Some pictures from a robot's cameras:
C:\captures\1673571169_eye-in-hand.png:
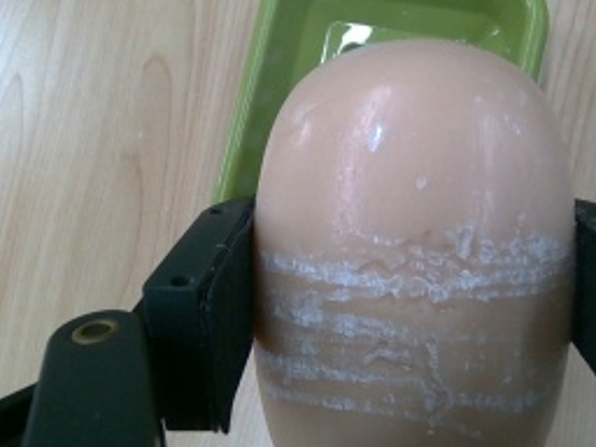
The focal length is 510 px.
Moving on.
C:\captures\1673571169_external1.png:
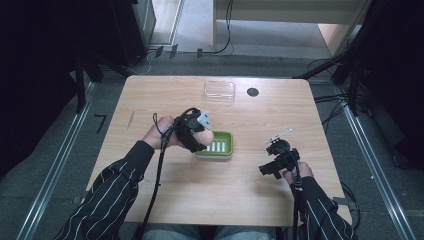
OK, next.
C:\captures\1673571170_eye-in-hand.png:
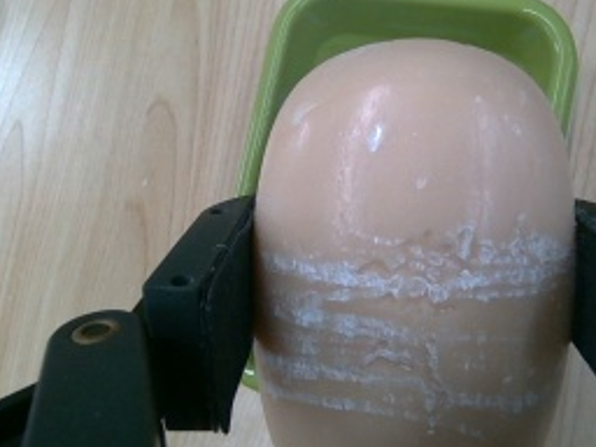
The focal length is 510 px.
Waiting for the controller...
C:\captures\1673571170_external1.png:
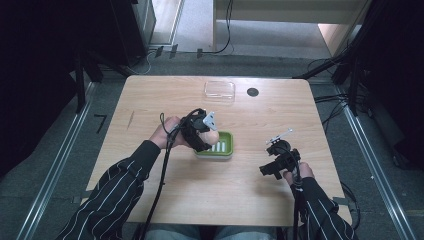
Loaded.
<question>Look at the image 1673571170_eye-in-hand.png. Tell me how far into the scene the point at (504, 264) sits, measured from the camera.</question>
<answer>It's about 7.5 centimetres away.</answer>
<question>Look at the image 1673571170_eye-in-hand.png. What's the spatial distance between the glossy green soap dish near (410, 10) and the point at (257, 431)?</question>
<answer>Around 15.2 centimetres, point to point.</answer>
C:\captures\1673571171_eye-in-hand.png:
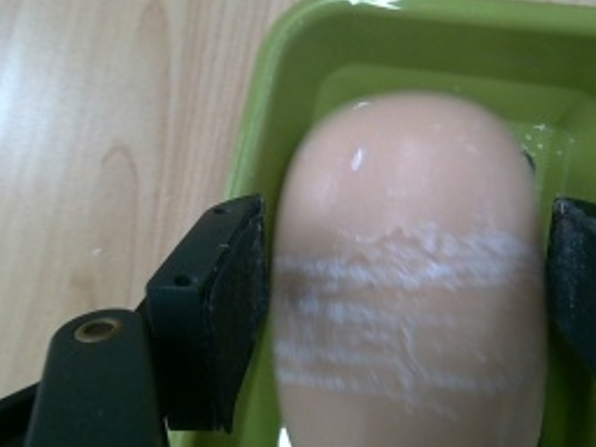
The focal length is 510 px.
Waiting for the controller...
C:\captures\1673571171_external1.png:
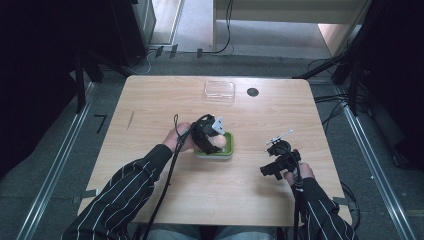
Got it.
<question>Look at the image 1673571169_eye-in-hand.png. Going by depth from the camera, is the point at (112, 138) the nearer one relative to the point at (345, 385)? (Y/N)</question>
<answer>N</answer>
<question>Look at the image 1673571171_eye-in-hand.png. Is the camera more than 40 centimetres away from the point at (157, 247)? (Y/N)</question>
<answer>N</answer>
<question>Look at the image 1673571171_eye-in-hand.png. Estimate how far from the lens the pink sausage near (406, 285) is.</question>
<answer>The camera is 7.7 centimetres from the pink sausage near (406, 285).</answer>
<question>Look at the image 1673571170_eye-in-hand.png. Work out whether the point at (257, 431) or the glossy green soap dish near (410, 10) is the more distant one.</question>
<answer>Farther: the point at (257, 431)</answer>
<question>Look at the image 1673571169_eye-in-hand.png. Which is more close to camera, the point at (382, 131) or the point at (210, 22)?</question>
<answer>The point at (382, 131) is closest.</answer>
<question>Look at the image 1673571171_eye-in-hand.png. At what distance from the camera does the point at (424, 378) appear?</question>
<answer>The camera is 7.6 centimetres from the point at (424, 378).</answer>
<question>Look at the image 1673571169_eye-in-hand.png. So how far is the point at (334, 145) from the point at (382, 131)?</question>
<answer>Just about 0.8 centimetres.</answer>
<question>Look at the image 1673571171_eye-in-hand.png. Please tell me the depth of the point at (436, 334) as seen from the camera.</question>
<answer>Roughly 7.6 centimetres from the viewpoint.</answer>
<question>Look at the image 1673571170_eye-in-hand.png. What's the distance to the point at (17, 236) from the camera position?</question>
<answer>The camera is 22.6 centimetres from the point at (17, 236).</answer>
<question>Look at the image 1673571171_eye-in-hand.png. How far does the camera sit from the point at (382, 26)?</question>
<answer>Roughly 11.5 centimetres from the viewpoint.</answer>
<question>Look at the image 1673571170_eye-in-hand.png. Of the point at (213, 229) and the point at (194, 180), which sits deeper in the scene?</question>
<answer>The point at (194, 180) is the more distant one.</answer>
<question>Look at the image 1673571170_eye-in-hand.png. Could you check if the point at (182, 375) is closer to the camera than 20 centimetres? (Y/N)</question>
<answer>Y</answer>
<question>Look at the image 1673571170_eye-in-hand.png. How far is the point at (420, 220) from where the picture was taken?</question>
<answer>It's about 7.5 centimetres away.</answer>
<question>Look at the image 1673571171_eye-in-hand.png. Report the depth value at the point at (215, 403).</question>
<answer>The point at (215, 403) sits about 7.3 centimetres away.</answer>
